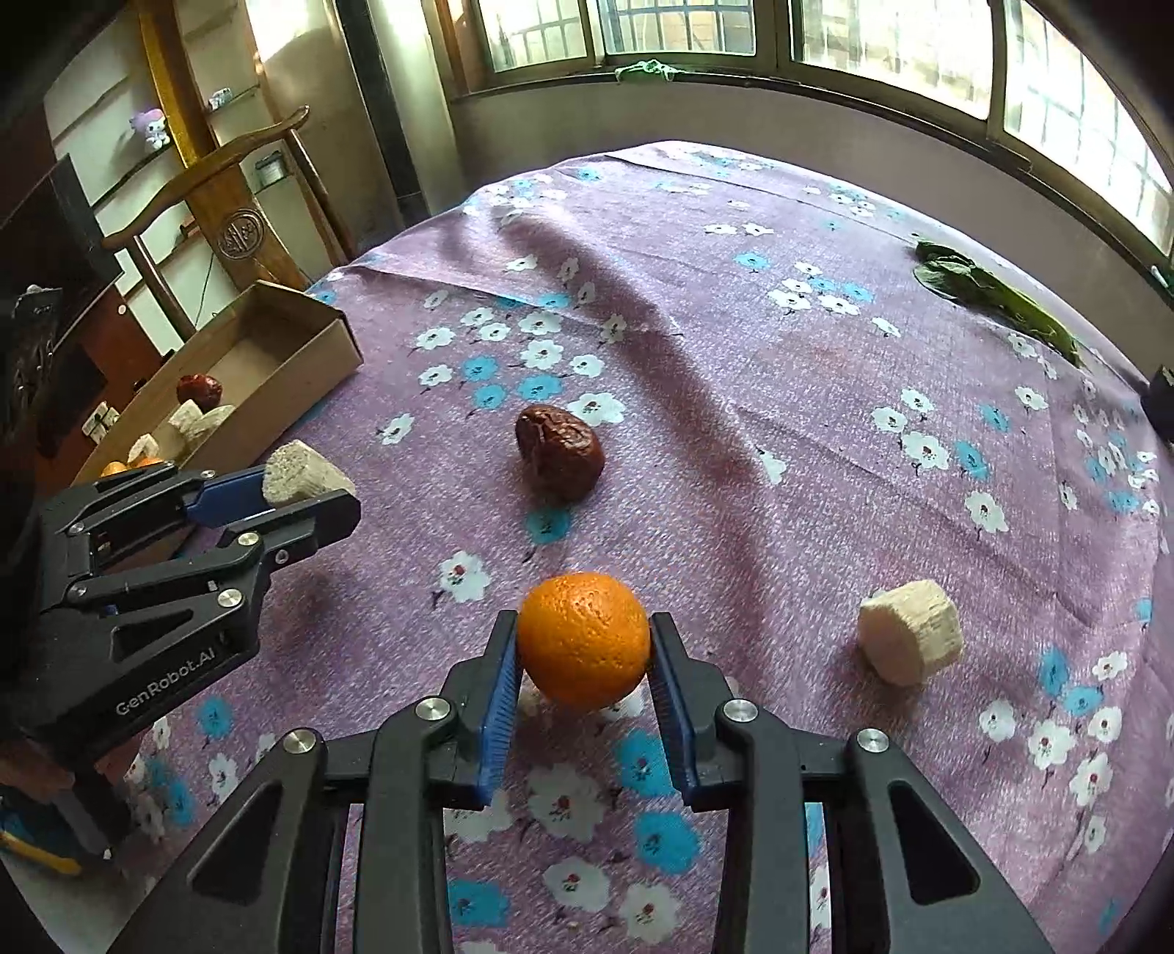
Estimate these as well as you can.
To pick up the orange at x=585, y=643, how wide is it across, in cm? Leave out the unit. 3.2
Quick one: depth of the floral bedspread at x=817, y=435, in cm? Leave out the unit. 18.0
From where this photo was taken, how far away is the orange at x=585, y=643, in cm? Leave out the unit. 10.0
